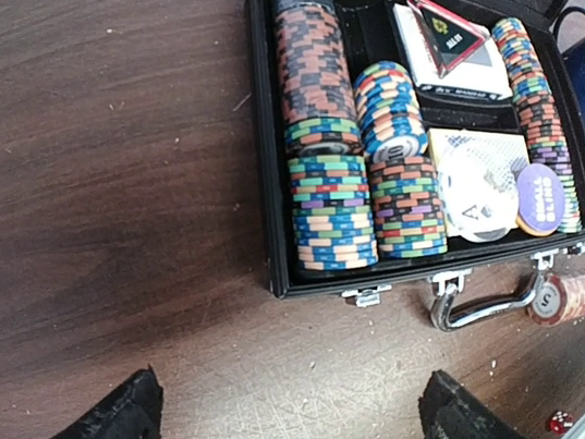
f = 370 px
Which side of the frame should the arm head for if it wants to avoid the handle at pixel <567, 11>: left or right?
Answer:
left
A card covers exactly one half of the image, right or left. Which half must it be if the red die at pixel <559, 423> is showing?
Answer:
left
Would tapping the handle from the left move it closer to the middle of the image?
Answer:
no
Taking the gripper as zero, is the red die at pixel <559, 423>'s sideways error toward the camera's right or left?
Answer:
right
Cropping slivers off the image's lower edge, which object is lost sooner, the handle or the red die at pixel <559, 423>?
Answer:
the red die
